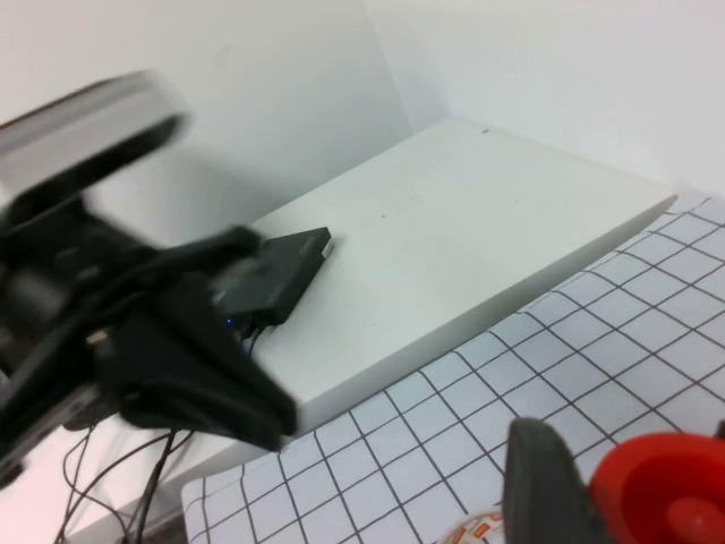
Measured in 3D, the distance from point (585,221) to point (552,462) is 0.724 m.
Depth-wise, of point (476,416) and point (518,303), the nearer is point (476,416).
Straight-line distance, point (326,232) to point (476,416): 0.455 m.
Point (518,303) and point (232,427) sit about 0.553 m from each other.
